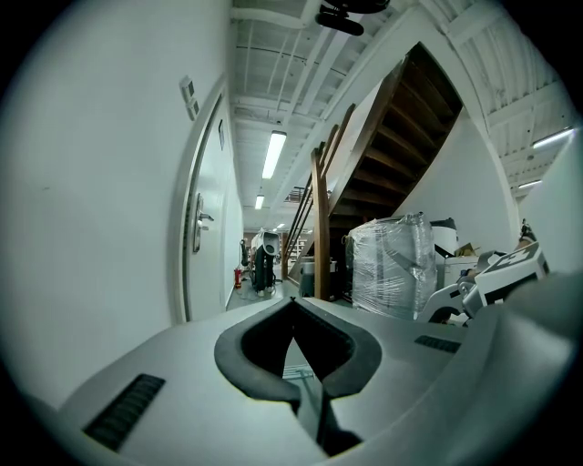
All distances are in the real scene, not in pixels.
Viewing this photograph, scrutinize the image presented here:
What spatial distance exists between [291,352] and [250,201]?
12.841 ft

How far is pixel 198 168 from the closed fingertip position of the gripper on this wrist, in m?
1.164

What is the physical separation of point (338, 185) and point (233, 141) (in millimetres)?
2113

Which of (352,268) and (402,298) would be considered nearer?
(402,298)

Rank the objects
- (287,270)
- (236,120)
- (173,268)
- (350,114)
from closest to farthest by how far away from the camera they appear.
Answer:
(173,268) → (350,114) → (236,120) → (287,270)

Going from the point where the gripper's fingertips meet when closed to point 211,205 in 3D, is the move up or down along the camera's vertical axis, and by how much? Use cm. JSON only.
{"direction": "up", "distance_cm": 34.5}

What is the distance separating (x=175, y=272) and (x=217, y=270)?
3.810 feet

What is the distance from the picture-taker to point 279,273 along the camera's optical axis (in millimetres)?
3989

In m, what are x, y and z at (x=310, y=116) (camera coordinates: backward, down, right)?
(-1.799, -1.815, 0.277)

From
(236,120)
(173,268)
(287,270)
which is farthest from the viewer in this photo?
(287,270)

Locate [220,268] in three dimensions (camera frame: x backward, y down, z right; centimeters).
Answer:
(-191.9, 56.0, -109.0)

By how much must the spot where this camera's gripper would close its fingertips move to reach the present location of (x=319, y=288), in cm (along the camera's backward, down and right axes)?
(-211.5, 91.7, 44.6)

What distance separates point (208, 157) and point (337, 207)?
205.4 cm

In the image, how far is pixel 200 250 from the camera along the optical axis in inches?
42.13

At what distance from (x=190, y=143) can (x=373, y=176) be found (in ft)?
7.934

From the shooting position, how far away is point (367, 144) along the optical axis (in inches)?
58.09

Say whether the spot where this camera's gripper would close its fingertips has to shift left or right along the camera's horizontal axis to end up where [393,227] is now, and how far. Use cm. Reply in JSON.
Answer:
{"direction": "right", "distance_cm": 100.0}

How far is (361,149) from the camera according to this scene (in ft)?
5.166

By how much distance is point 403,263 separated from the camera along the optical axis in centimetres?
110.0

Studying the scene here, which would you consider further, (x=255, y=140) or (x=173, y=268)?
(x=255, y=140)

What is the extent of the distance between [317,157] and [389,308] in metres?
2.661

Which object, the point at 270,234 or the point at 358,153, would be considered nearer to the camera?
the point at 358,153

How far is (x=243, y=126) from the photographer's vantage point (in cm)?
214.3

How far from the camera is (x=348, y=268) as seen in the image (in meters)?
1.794

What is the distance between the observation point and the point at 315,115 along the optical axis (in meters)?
1.926

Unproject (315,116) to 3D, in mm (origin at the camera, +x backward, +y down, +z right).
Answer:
(-1840, -1863, 373)

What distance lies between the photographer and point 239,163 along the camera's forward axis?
3.187 metres
